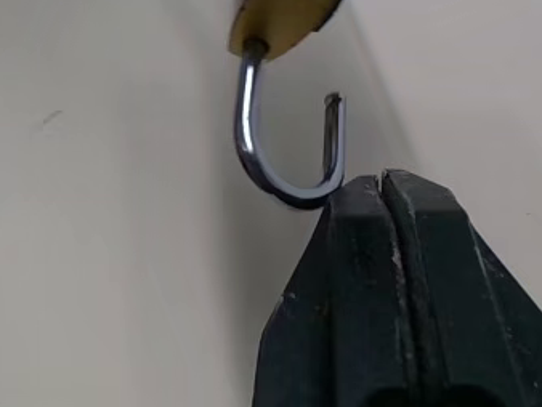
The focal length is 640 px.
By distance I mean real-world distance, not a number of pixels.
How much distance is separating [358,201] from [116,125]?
191 millimetres

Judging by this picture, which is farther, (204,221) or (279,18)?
(204,221)

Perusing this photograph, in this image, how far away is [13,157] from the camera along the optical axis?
23.9 cm

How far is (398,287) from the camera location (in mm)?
68

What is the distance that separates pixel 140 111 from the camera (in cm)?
26.2

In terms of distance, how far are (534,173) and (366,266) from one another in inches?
9.61

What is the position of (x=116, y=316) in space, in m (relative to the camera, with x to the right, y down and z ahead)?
(-0.049, 0.036, 0.210)

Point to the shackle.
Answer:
(286, 141)

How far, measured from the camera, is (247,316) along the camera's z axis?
218 millimetres

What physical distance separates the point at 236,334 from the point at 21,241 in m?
0.079

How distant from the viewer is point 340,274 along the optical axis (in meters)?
0.069

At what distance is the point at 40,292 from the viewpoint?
0.211 m

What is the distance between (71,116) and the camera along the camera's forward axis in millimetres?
254

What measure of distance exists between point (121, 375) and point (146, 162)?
0.272 feet

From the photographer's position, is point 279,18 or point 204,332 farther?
point 204,332

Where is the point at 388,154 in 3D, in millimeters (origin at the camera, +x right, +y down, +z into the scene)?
(52, -21, 274)

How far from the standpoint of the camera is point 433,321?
63 millimetres

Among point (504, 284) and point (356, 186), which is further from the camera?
point (356, 186)
